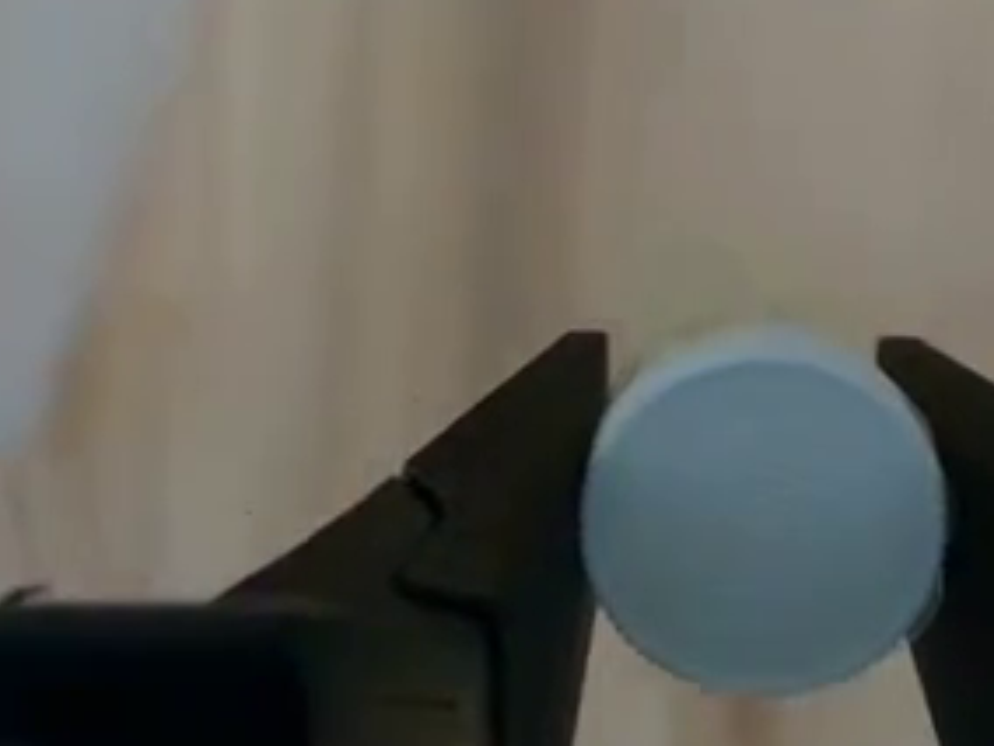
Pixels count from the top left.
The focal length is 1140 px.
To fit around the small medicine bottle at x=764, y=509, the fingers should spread 2.6 centimetres.
